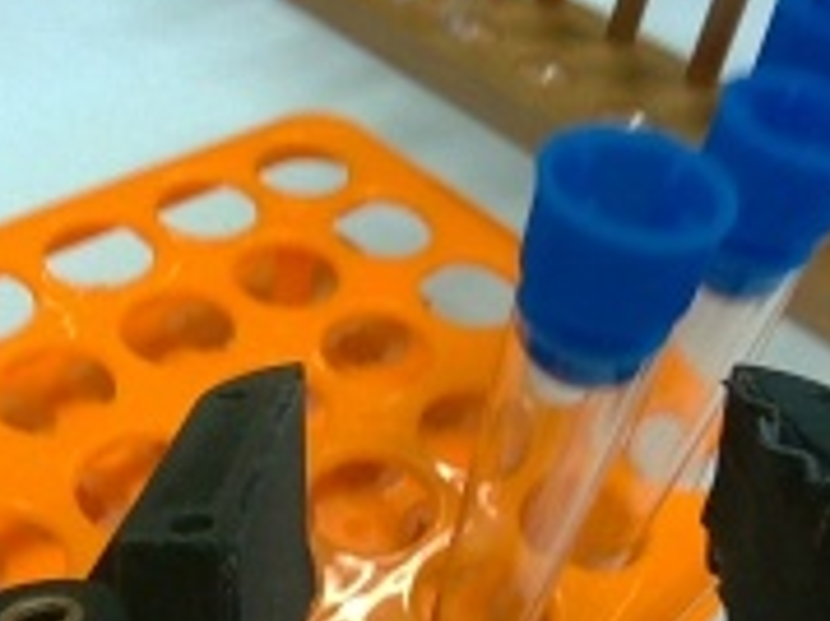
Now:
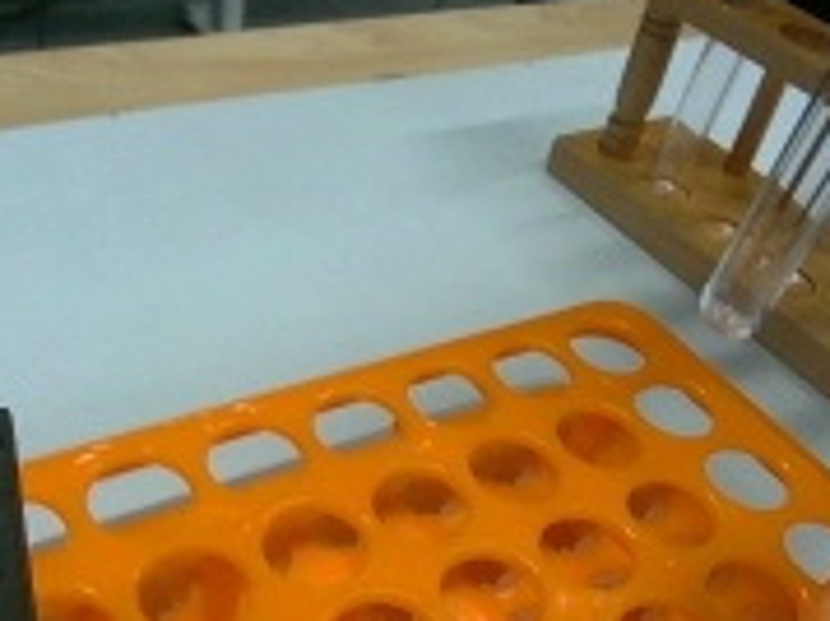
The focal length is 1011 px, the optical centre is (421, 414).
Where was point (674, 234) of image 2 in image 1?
[420, 43]
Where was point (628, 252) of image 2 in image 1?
[374, 72]
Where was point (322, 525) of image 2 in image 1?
out of view
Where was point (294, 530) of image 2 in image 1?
out of view
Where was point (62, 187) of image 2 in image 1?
out of view
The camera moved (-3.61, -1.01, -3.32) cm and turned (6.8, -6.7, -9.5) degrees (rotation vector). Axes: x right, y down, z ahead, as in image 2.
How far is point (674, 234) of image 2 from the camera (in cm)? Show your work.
In image 1: (420, 43)
Lens distortion: small
With the camera's turn undone = (420, 43) rotated by (-6.8, 6.7, 9.5) degrees = (586, 185)
Parallax in x = 586 - 674 = -88 px
Pixels from centre = 586 - 421 = 165 px
Depth = (focal length · move right - pixels from centre · move ahead) / parallax = (1011 · (-3.61) - 165 · (-3.32)) / (-88) = (-3649.71 - (-547.8)) / (-88) = -3101.91 / (-88) = 35.2 cm
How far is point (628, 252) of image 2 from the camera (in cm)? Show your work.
In image 1: (374, 72)
Lens distortion: small
With the camera's turn undone = (374, 72) rotated by (-6.8, 6.7, 9.5) degrees = (537, 206)
Parallax in x = 537 - 628 = -91 px
Pixels from centre = 537 - 421 = 116 px
Depth = (focal length · move right - pixels from centre · move ahead) / parallax = (1011 · (-3.61) - 116 · (-3.32)) / (-91) = (-3649.71 - (-385.12)) / (-91) = -3264.59 / (-91) = 35.9 cm
